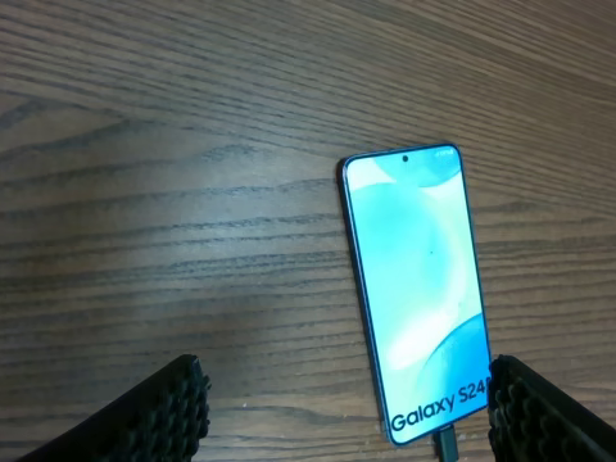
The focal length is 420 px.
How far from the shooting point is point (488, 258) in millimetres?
253

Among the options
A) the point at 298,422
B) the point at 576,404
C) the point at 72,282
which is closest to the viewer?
the point at 576,404

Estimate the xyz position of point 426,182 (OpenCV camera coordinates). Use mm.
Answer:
(66, -27, 227)

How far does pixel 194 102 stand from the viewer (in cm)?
19.6

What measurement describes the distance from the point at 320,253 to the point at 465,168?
107 millimetres

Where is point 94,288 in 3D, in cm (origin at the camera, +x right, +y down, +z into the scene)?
(-9.1, 2.4, 18.3)

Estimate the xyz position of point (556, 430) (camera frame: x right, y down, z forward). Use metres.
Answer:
(0.046, 0.037, 0.073)

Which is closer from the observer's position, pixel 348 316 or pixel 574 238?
pixel 348 316

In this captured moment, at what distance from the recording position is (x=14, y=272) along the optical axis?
17.3cm

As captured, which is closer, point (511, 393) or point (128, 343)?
point (511, 393)

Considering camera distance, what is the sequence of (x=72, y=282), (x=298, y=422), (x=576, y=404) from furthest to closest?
(x=298, y=422), (x=72, y=282), (x=576, y=404)

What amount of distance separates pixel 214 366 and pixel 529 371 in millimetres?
148

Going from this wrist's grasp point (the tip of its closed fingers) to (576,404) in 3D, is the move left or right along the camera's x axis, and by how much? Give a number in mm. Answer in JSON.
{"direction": "right", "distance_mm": 44}

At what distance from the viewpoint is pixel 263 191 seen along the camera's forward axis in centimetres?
20.7

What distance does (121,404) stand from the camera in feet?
0.23

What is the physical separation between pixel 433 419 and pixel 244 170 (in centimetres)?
17.2

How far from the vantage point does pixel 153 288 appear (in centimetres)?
19.0

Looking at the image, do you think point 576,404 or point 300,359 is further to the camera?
point 300,359

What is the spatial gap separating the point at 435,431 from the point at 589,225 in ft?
0.60

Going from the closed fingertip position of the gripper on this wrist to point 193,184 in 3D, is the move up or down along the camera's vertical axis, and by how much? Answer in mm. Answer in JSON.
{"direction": "up", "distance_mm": 56}

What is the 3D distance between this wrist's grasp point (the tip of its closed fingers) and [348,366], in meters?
0.13

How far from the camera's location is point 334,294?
0.22m

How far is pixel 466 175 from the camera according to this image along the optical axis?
24.8 cm

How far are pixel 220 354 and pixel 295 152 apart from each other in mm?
105

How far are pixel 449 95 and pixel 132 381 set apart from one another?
226 mm

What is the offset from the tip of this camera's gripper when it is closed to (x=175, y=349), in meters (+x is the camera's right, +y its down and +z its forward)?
(-0.066, 0.020, 0.098)

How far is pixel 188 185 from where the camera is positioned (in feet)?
0.64
